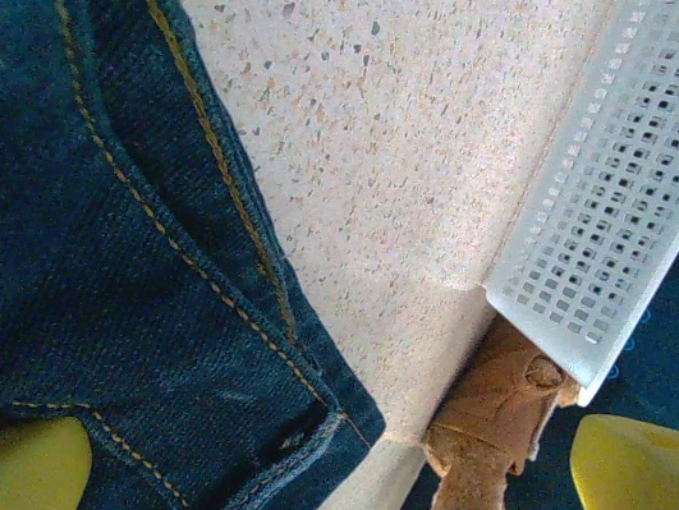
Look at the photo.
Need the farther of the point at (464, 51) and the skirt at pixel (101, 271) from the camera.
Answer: The point at (464, 51)
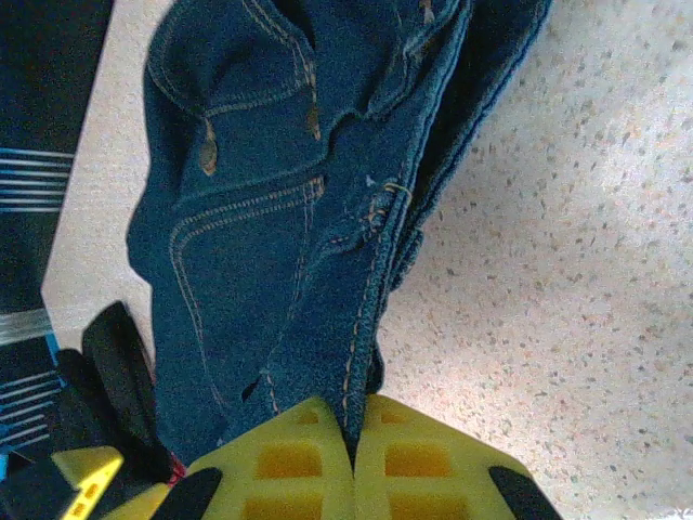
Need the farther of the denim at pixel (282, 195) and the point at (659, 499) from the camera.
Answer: The denim at pixel (282, 195)
